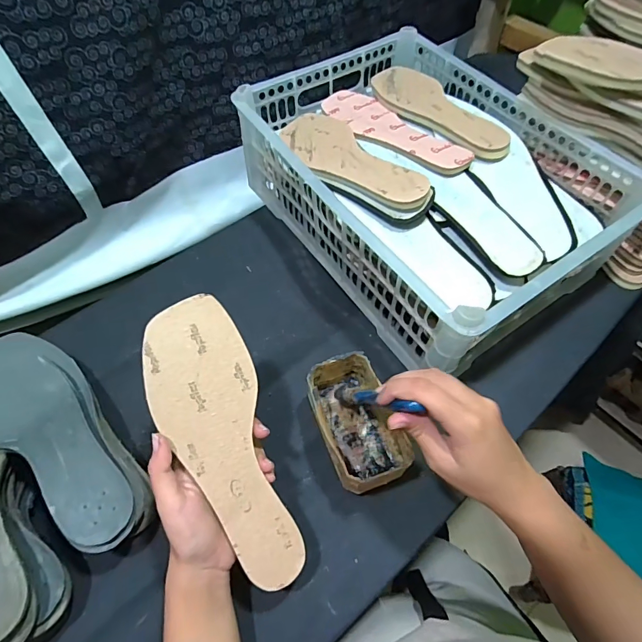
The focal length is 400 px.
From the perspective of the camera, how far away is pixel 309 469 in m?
0.421

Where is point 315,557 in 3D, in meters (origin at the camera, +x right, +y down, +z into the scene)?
(-0.006, 0.225, 0.379)

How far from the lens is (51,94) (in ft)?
1.606

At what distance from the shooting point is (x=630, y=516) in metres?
0.906

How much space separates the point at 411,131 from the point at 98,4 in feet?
1.305

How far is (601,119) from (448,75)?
21.9 cm

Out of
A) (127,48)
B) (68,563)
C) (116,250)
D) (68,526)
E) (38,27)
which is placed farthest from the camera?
(116,250)

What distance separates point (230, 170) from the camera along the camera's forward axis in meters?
0.769

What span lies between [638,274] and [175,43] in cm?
70.7

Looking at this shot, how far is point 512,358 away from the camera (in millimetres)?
481

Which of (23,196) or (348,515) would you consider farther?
(23,196)

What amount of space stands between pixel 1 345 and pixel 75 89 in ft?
1.088

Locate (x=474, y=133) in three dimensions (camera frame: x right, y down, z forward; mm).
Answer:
(185, -227, 482)

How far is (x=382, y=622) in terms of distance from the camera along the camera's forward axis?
38.5 centimetres

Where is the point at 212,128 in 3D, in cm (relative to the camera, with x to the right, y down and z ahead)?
(-18.9, -33.7, 69.8)

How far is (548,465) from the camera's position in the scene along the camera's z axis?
1226 millimetres

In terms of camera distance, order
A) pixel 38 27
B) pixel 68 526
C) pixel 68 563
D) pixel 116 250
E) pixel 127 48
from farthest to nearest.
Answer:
1. pixel 116 250
2. pixel 127 48
3. pixel 38 27
4. pixel 68 563
5. pixel 68 526

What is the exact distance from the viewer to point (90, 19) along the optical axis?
1.529ft

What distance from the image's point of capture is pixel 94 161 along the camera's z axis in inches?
22.70

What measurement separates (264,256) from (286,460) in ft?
0.918

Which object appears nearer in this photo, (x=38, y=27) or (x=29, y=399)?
(x=29, y=399)

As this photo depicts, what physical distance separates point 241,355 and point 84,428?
6.80 inches

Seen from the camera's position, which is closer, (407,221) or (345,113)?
(407,221)
